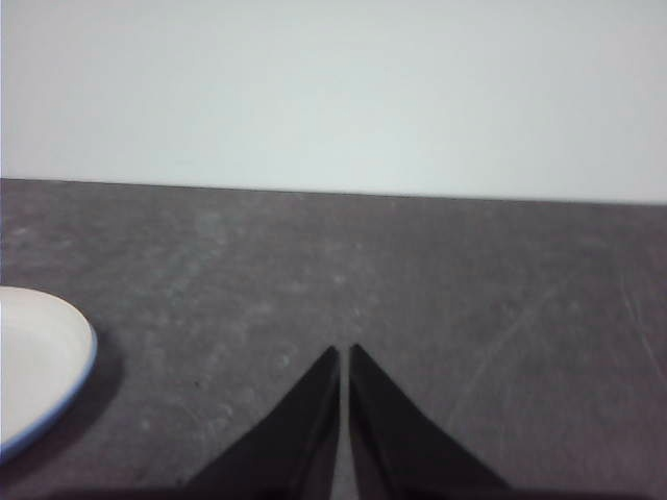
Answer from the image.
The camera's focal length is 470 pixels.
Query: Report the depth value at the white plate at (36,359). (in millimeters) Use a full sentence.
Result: The white plate at (36,359) appears at a camera distance of 352mm.
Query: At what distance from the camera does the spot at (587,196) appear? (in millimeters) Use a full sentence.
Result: From the viewpoint of this photo, the spot at (587,196) is 702mm away.
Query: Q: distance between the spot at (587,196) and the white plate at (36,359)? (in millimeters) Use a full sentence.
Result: Between the spot at (587,196) and the white plate at (36,359), the distance is 706mm.
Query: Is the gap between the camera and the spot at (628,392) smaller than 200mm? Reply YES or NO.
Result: NO
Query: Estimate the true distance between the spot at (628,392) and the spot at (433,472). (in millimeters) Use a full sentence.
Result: Measured point to point, the spot at (628,392) and the spot at (433,472) are 347mm apart.
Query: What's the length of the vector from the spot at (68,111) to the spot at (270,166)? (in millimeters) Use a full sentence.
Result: The spot at (68,111) and the spot at (270,166) sit about 311mm from each other.
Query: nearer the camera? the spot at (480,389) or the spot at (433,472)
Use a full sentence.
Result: Out of the spot at (480,389) and the spot at (433,472), closest to the camera is the spot at (433,472).
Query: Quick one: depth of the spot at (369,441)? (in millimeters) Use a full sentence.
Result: The camera sees the spot at (369,441) at a depth of 90mm.
